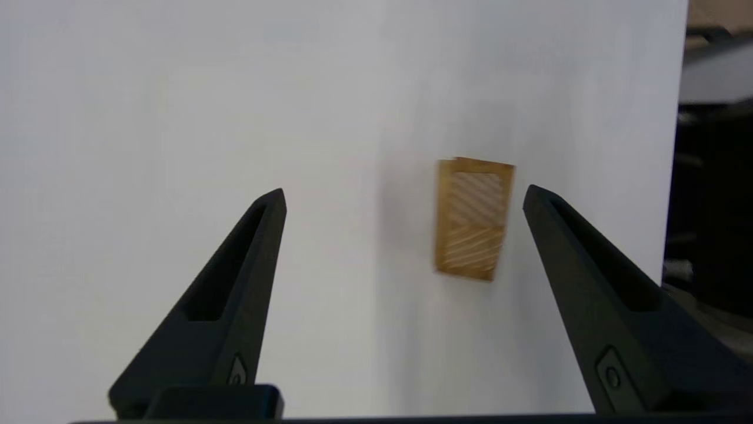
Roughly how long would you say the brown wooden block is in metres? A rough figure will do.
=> 0.06 meters
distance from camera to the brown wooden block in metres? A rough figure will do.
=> 0.20 meters
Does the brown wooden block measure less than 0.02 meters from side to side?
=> No
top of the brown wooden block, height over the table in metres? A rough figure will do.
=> 0.03 meters
